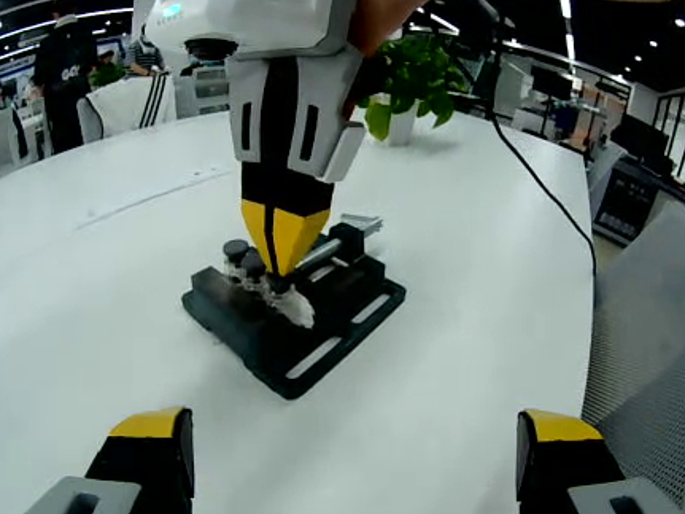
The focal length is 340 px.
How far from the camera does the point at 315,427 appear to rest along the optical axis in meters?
0.186

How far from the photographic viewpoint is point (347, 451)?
6.83 inches

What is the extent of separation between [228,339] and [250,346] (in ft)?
0.097

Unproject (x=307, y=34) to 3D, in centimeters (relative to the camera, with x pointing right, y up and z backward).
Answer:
(-1.3, 8.3, -10.6)

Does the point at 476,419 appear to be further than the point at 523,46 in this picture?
No

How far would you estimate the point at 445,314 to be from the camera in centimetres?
28.6

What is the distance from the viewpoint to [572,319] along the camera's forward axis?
0.957 feet

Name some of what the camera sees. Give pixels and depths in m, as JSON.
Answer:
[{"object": "potted plant", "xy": [414, 75], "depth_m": 0.672}]

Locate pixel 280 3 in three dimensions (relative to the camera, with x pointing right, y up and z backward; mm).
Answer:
(-22, 87, -90)

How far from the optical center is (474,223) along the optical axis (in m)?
0.457

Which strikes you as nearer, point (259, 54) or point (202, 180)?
point (259, 54)

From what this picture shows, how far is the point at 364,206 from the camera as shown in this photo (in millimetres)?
465

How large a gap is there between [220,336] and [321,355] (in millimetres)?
76

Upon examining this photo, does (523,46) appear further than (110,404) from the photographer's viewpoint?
Yes

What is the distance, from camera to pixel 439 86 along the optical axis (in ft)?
2.229

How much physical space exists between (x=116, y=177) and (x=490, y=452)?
0.685 m

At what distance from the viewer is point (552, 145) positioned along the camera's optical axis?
1.361 m

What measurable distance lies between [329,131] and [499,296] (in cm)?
25.7
